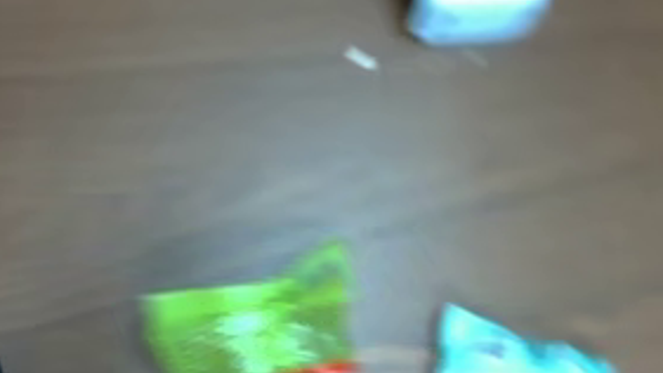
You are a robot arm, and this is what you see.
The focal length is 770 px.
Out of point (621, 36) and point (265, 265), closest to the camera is point (265, 265).
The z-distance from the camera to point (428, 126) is 0.57 meters.
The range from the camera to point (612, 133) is 0.59 meters.
